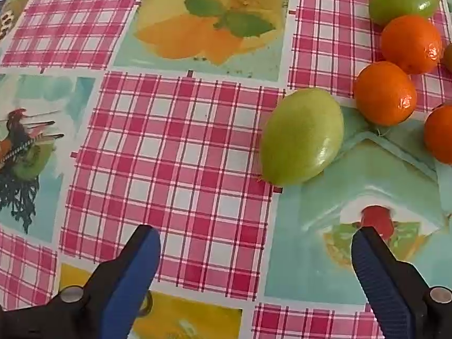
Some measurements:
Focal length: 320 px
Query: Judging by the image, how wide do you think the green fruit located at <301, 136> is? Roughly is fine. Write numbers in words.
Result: four centimetres
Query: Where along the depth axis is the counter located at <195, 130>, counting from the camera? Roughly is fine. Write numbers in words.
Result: nineteen centimetres
